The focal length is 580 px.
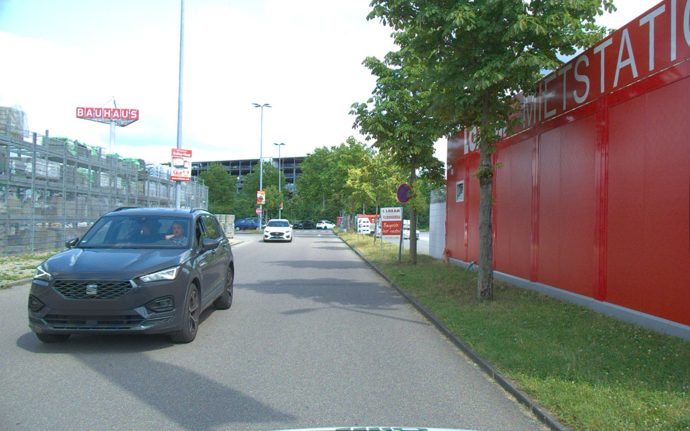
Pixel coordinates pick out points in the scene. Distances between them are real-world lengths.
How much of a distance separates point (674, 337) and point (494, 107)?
481 cm

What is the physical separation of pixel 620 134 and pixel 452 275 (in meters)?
6.22

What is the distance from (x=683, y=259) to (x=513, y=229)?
17.8 ft

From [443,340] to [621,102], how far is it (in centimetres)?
375

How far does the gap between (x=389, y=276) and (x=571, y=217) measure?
6.40 meters

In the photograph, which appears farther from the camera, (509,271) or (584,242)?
(509,271)

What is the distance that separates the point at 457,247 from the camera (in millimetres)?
16311

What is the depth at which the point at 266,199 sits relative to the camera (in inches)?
2584

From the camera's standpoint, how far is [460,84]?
31.7 feet

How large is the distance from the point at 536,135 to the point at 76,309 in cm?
792

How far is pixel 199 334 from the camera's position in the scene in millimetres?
7483

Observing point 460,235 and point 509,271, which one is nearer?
point 509,271

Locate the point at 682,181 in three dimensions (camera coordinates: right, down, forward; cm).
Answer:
(358, -31, 626)

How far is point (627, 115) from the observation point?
744 centimetres

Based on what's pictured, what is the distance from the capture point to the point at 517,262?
11.4 metres

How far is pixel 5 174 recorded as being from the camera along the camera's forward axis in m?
19.9

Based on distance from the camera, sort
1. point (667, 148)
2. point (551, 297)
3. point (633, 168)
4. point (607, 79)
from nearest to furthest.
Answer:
1. point (667, 148)
2. point (633, 168)
3. point (607, 79)
4. point (551, 297)

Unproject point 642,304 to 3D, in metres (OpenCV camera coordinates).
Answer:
(3.51, 1.06, 6.99)

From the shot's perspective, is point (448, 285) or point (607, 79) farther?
point (448, 285)

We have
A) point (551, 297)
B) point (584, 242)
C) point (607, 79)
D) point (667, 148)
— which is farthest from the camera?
point (551, 297)

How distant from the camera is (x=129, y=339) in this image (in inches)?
284

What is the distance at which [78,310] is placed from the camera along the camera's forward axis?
22.4 ft

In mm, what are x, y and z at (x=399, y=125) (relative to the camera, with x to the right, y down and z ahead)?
(1362, -2335, 16354)
